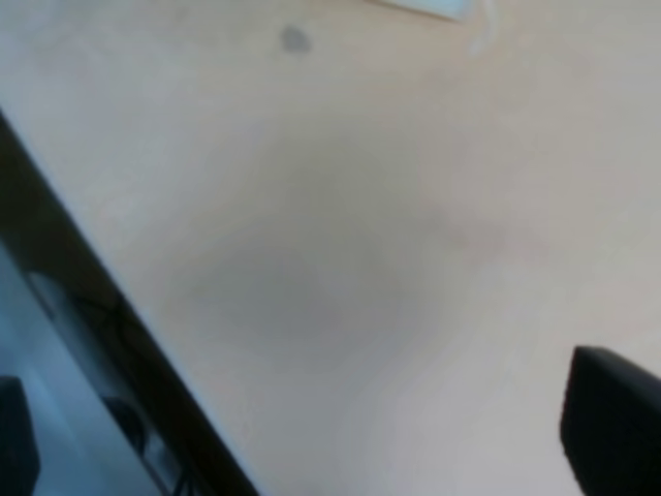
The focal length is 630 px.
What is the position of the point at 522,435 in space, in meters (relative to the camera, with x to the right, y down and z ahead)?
(0.097, 0.091, 0.333)

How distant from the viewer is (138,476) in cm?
44.4

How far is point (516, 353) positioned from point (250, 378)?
0.146 m

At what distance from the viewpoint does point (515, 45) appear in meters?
0.427

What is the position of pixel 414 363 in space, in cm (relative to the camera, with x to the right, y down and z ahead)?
(4.3, 5.6, 34.7)

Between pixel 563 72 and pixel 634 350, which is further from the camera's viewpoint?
pixel 563 72

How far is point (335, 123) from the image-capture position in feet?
1.325

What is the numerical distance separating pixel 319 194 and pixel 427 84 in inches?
4.20

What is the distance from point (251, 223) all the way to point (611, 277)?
211 millimetres

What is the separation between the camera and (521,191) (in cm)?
38.7

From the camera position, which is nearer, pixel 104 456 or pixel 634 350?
pixel 634 350

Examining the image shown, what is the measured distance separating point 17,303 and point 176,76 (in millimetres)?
205

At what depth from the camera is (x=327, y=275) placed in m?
0.366

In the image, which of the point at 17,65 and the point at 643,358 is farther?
the point at 17,65

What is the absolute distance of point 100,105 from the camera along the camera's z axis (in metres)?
0.407

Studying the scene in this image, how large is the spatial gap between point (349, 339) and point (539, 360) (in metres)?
0.104

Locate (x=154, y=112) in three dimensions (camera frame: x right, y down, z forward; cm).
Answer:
(-11.6, -9.5, 40.6)

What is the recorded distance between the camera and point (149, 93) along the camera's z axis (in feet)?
1.350

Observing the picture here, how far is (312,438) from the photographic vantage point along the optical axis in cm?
33.2

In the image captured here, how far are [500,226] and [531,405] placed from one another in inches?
4.13

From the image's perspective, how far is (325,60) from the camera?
422 millimetres
